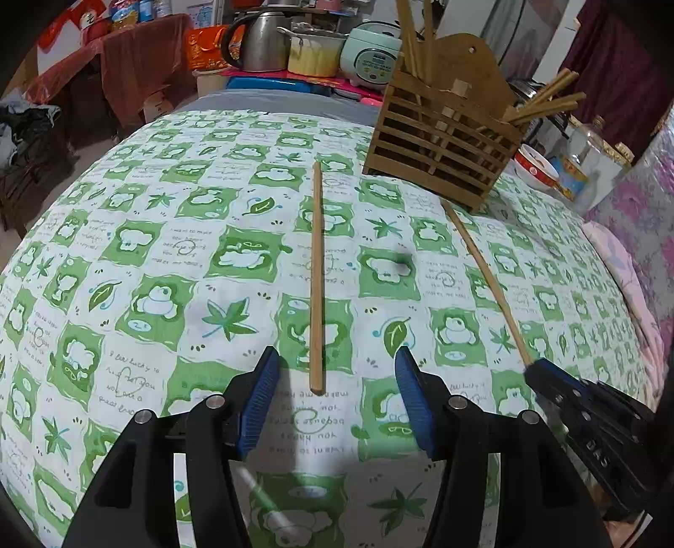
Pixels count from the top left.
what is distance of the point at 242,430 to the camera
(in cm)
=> Around 6.6 cm.
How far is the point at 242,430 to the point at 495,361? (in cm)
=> Around 16.2 cm.
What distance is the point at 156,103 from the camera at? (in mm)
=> Around 1029 mm.
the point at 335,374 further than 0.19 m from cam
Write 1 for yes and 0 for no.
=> 0
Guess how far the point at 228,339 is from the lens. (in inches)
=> Around 4.8 in.
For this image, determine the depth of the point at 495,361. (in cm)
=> Around 15.1 cm.
